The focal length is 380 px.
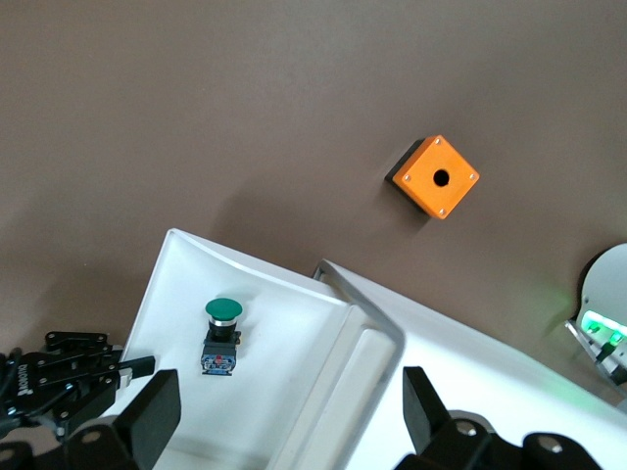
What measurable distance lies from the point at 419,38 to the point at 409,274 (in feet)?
1.045

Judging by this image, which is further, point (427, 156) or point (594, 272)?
point (594, 272)

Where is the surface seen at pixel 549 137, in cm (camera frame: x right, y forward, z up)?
(33.9, 54.5, 14.4)

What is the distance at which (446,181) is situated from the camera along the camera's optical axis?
472 millimetres

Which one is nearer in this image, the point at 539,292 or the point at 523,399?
the point at 523,399

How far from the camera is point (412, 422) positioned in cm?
13.4

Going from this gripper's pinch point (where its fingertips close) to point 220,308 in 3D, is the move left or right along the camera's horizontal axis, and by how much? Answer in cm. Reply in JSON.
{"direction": "left", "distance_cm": 8.8}

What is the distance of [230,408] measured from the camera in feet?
1.468

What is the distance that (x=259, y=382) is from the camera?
44.3cm

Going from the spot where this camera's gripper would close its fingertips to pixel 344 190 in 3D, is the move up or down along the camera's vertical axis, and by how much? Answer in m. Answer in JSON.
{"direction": "up", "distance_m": 0.122}

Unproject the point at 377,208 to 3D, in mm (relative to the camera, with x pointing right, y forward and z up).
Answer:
(85, 522, 39)

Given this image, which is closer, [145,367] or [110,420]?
[110,420]

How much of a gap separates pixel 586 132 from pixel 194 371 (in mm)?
630

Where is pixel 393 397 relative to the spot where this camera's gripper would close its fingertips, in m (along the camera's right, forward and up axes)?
(0.061, 0.081, -0.044)

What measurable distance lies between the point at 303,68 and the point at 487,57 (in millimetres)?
253

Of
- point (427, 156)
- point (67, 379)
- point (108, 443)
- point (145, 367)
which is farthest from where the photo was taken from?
point (427, 156)

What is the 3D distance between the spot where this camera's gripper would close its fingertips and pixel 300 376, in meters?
0.286

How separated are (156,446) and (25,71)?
485 millimetres

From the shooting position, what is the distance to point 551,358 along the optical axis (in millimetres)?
613

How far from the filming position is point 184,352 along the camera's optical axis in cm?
41.9

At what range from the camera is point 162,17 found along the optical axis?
1.448 feet

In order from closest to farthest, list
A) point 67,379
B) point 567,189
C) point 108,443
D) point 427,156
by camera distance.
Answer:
point 108,443
point 67,379
point 427,156
point 567,189

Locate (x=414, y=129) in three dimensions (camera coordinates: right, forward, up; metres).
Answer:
(0.134, 0.512, 0.145)

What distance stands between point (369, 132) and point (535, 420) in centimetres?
36.8

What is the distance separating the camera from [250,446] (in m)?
0.462

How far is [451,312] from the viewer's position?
0.568m

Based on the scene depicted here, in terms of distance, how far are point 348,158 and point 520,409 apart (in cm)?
34.6
